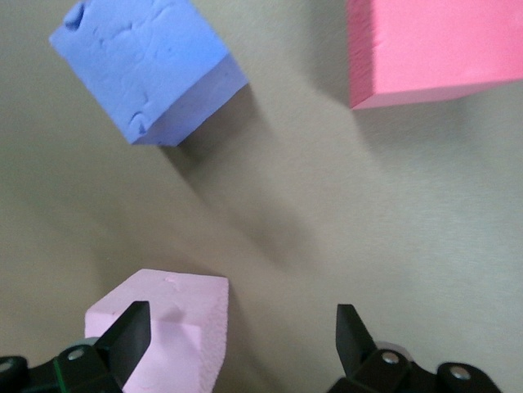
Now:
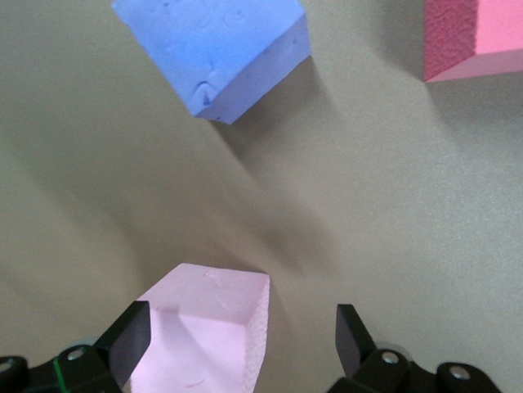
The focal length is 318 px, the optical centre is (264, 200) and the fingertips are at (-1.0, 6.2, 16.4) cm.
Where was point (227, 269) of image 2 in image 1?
[187, 274]
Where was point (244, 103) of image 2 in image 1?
[185, 129]
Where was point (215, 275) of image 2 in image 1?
[174, 279]
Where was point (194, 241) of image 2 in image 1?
[150, 250]
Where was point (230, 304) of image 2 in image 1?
[188, 307]
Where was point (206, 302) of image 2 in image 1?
[164, 305]
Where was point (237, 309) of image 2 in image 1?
[195, 312]
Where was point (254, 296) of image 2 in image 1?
[212, 299]
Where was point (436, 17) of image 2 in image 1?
[354, 54]
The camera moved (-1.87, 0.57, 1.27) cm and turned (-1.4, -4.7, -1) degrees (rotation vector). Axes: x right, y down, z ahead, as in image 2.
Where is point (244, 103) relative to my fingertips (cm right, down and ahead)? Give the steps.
Same point in image 1: (185, 129)
Lens distortion: small
Without the rotation = (185, 129) rotated by (1.4, 4.7, 1) degrees = (213, 121)
Shift in x = 213 - 244 = -31 px
Pixels from centre = 213 - 264 = -51 px
Depth = (focal length * move right - pixels from centre * move ahead) / shift = (318 * (-1.87) - (-51) * 1.27) / (-31) = (-594.66 - (-64.77)) / (-31) = -529.89 / (-31) = 17.1 cm
Right of the camera = (x - centre x) * depth / focal length = (244 - 264) * 17.1 / 318 = -1.1 cm
Down from the camera = (y - centre y) * depth / focal length = (103 - 200) * 17.1 / 318 = -5.2 cm
Offset = (right, down, depth) - fingertips = (-1.1, -5.2, 17.1) - (-1.0, 6.2, 16.4) = (-0.1, -11.4, 0.7) cm
Would closing now pinch that exact spot? no
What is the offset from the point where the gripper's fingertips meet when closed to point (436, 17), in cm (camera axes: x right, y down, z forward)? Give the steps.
Same point in image 1: (354, 54)
Lens distortion: small
Without the rotation = (354, 54) rotated by (1.4, 4.7, 1) degrees = (387, 42)
Shift in x = 387 - 436 = -49 px
Pixels from centre = 387 - 264 = 123 px
Depth = (focal length * move right - pixels from centre * move ahead) / shift = (318 * (-1.87) - 123 * 1.27) / (-49) = (-594.66 - 156.21) / (-49) = -750.87 / (-49) = 15.3 cm
Right of the camera: about 8.4 cm
Down from the camera: about -8.9 cm
Offset = (right, down, depth) - fingertips = (8.4, -8.9, 15.3) - (-1.0, 6.2, 16.4) = (9.4, -15.1, -1.1) cm
Would closing now pinch that exact spot? no
